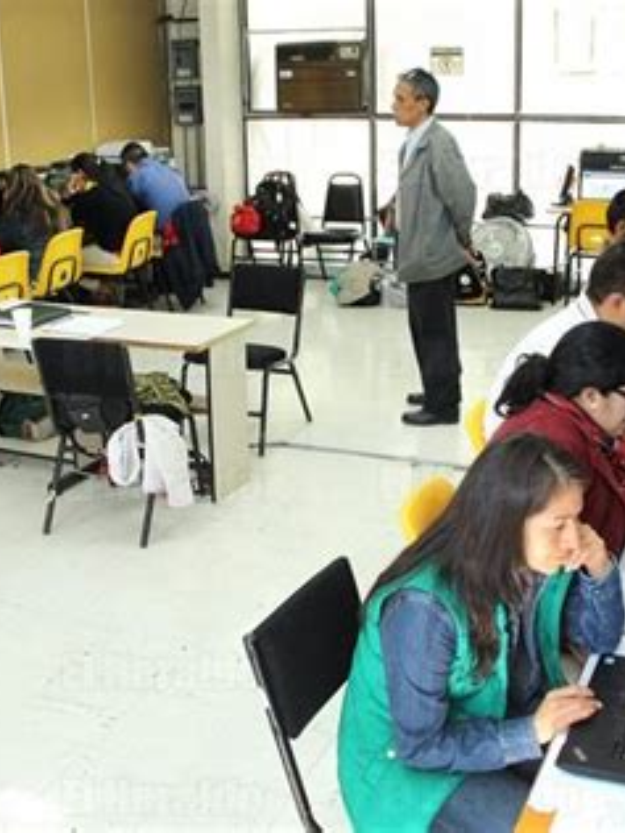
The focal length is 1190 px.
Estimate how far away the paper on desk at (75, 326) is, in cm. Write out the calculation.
Endpoints: (42, 326), (118, 326)
Actual size: about 31.8 cm
Apparent size = 118 - 42 = 76 px
Distance = focal length * actual size / apparent size = 1190 * 31.8 / 76 = 497.9 cm
